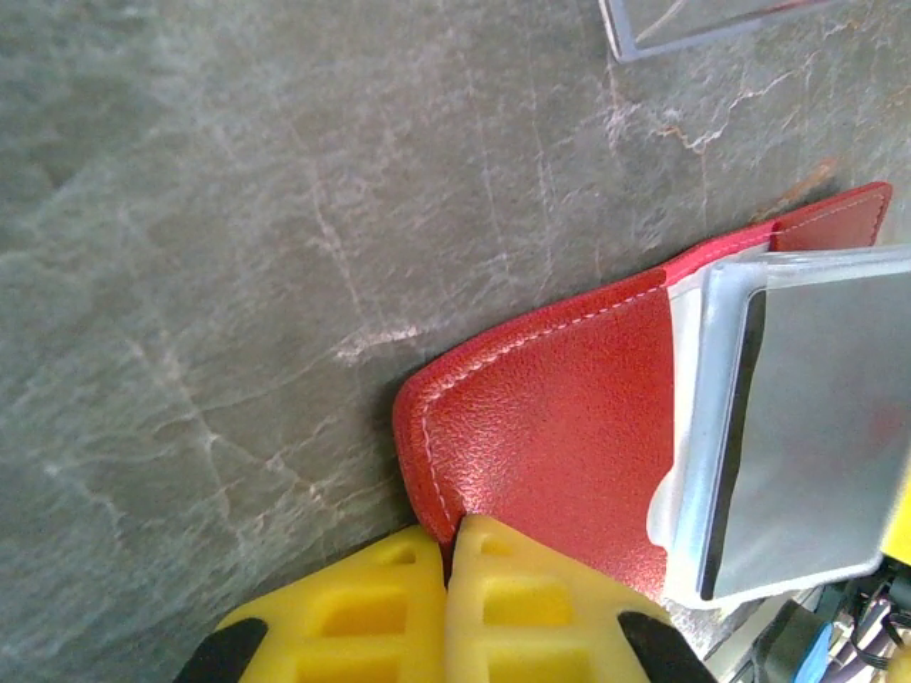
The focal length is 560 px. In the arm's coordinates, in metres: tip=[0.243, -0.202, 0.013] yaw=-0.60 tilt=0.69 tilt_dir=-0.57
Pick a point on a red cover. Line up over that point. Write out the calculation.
Red cover: at (535, 427)
Going straight down, the gripper lands at: (444, 539)
Offset right in the picture ≈ 0.014 m
Offset up in the picture ≈ 0.020 m
Picture right, in the arm's axes = (cos(yaw), sin(yaw)) = (cos(-0.60), sin(-0.60)) = (0.825, -0.565)
Picture up, in the arm's axes = (-sin(yaw), cos(yaw)) = (0.565, 0.825)
Move = offset right × picture right + offset up × picture up = 0.014 × (0.825, -0.565) + 0.020 × (0.565, 0.825) = (0.023, 0.009) m
Goal = tip + move = (0.243, -0.202) + (0.023, 0.009) = (0.266, -0.193) m
Distance to move = √(0.023² + 0.009²) = 0.025 m
Lined up before the move (within 0.02 m)? 0.025 ≥ 0.02, so no
